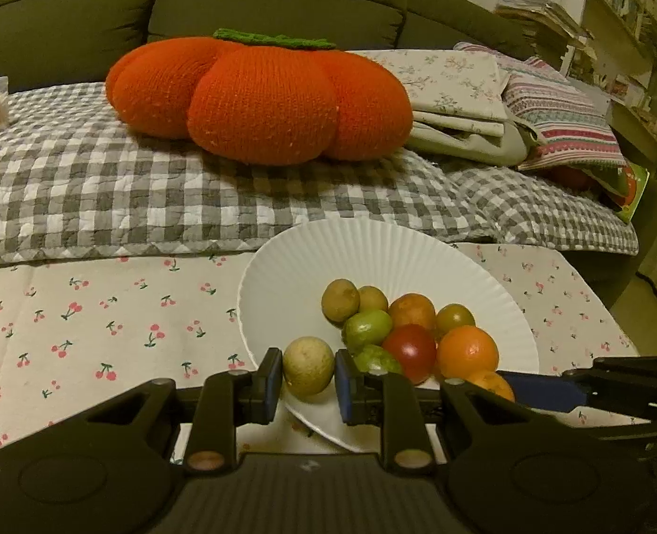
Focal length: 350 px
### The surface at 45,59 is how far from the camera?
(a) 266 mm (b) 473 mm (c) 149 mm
b

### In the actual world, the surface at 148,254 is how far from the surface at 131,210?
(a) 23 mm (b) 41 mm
b

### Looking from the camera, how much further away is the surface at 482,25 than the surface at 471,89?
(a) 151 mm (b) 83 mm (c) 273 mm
c

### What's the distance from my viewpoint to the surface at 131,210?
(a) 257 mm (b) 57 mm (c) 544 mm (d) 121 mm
a

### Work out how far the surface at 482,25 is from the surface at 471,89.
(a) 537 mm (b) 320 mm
a

